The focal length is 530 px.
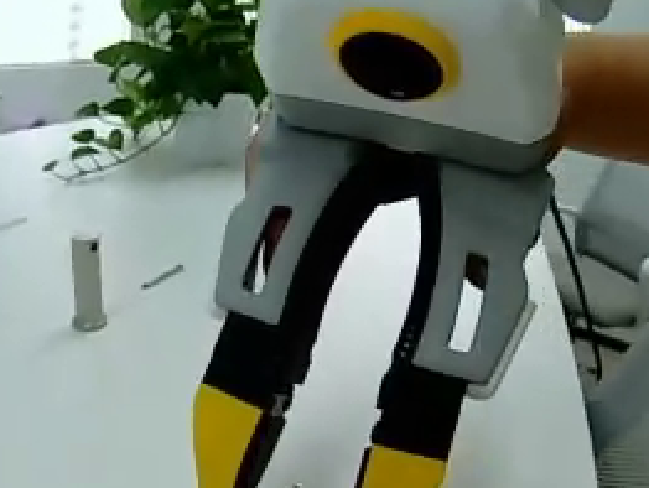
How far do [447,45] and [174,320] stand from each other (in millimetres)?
299

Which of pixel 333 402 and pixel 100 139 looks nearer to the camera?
pixel 333 402

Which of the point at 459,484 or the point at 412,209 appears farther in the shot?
the point at 412,209

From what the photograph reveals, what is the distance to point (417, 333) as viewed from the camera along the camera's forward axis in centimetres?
13.4

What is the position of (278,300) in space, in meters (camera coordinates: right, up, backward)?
(-0.012, -0.016, -0.142)

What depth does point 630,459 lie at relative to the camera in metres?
0.27

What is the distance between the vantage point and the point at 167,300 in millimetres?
380

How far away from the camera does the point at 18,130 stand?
3232 mm

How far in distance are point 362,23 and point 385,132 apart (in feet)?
0.14

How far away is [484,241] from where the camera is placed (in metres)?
0.14

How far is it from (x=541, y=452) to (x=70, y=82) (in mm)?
3441

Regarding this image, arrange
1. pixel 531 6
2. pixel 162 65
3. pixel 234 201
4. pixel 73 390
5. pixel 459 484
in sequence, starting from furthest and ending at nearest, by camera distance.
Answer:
1. pixel 162 65
2. pixel 234 201
3. pixel 73 390
4. pixel 459 484
5. pixel 531 6

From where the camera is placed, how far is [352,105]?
0.13 metres

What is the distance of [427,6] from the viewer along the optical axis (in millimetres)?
91

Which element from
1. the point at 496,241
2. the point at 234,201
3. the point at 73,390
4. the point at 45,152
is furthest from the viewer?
the point at 45,152

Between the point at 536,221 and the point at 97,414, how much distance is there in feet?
0.75

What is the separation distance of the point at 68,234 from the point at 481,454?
0.43 meters

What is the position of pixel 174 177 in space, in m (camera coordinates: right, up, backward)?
(-0.225, 0.106, -0.771)

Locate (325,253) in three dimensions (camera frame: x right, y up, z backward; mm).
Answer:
(0, -3, -151)

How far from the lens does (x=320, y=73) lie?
0.12 metres

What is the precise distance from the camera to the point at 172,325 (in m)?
0.34

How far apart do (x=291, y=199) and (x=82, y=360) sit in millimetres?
211

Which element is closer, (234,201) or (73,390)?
(73,390)
